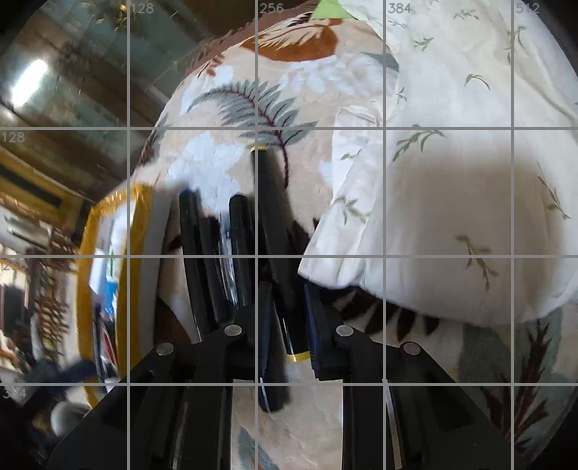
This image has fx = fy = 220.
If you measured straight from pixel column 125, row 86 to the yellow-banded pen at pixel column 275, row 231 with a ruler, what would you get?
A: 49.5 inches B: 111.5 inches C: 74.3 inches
A: 49.5 inches
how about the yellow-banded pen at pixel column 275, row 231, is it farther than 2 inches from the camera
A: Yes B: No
A: Yes
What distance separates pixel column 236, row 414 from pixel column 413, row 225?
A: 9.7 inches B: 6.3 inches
B: 6.3 inches
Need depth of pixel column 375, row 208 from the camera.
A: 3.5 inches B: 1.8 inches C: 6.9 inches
A: 3.5 inches
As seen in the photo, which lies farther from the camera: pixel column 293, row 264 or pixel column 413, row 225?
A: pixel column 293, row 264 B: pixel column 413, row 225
A: pixel column 293, row 264
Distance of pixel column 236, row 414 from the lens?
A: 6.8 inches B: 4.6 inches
B: 4.6 inches
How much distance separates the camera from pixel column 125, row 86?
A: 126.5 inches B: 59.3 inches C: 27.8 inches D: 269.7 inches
C: 27.8 inches
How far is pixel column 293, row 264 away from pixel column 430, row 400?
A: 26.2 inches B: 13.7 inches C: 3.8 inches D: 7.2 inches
C: 3.8 inches
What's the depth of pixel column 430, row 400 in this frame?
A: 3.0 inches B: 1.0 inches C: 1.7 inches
C: 1.7 inches
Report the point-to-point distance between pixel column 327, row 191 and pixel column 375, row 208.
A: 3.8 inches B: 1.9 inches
B: 1.9 inches
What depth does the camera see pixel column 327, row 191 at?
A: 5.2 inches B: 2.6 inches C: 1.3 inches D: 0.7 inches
A: 5.2 inches
